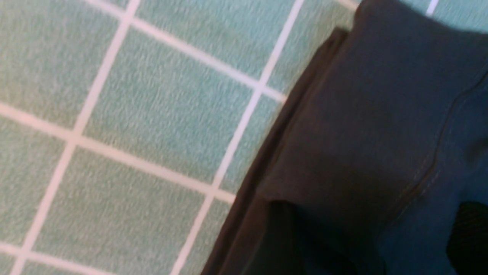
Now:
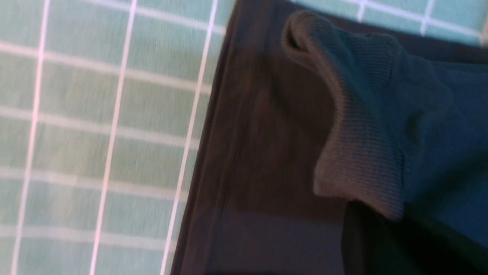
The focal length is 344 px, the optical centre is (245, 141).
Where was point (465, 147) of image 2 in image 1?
out of view
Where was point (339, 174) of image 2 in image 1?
moved
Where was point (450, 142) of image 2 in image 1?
out of view
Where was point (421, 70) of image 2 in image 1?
out of view
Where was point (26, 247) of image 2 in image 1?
out of view
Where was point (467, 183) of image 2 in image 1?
out of view
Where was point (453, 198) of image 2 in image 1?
out of view
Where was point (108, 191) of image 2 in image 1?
out of view
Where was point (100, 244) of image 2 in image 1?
out of view
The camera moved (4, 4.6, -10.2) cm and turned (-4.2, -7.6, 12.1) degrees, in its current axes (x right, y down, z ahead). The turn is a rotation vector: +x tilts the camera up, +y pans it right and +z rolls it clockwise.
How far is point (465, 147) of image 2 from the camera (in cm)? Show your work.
In image 1: out of view, so can't triangulate
Estimated depth ≈ 24.3 cm
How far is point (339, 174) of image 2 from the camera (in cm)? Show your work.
In image 1: it moved, so can't triangulate
Estimated depth ≈ 11.3 cm
